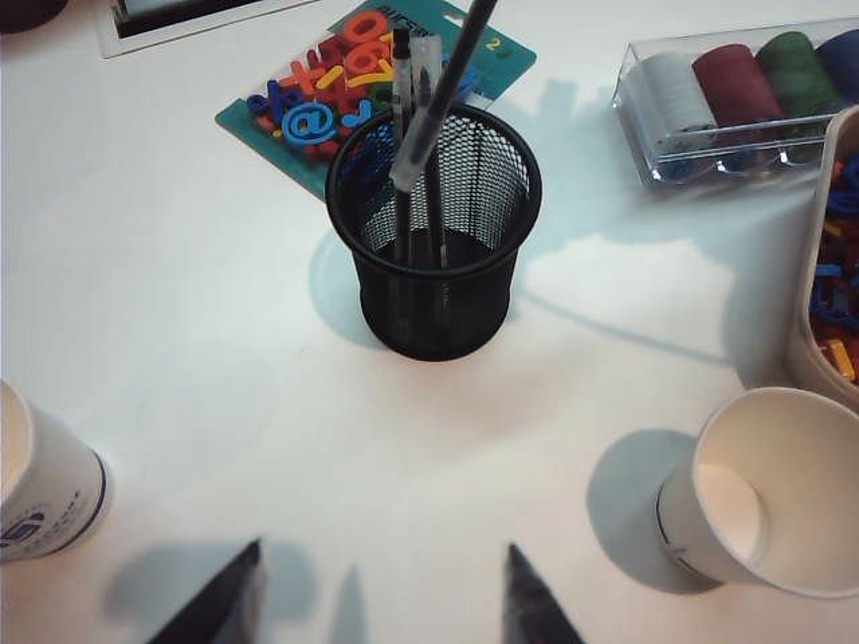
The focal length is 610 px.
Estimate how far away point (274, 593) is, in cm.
27.8
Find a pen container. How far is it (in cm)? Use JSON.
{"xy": [434, 302], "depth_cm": 28.1}
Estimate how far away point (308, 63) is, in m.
0.408
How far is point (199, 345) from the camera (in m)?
0.331
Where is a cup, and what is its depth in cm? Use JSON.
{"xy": [759, 509], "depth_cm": 28.7}
